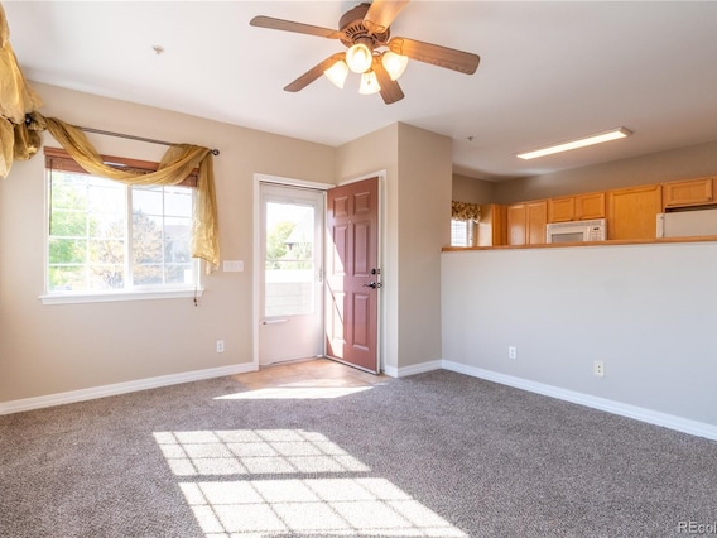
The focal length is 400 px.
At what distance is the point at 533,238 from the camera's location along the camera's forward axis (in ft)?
20.0

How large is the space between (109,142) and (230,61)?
1.42 meters

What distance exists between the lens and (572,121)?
4.00 meters

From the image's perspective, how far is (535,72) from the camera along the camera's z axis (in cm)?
302

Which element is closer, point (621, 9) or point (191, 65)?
point (621, 9)

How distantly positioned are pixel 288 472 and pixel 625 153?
543 centimetres

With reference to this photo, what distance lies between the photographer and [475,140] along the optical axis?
4.66 meters

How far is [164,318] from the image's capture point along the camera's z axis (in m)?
3.71

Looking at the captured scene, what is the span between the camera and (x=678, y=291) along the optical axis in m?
2.82

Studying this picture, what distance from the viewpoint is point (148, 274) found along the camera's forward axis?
3.67m

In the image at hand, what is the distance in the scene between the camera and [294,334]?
4.74 meters

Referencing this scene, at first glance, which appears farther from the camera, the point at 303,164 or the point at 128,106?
the point at 303,164

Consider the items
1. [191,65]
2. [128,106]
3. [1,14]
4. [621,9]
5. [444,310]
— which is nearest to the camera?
[1,14]

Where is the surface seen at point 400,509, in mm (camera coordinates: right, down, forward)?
(200, 1138, 1873)

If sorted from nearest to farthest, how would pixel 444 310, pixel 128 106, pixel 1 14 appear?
pixel 1 14
pixel 128 106
pixel 444 310

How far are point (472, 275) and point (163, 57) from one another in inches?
130

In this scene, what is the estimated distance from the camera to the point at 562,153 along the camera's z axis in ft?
16.8

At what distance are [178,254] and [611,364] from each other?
3917mm

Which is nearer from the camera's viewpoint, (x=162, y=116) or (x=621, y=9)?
(x=621, y=9)

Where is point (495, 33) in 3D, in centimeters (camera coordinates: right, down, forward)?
(87, -150, 252)

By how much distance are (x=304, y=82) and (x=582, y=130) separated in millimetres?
3236

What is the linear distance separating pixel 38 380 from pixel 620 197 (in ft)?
21.3

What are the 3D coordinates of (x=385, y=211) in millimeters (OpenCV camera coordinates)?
(285, -605, 4174)
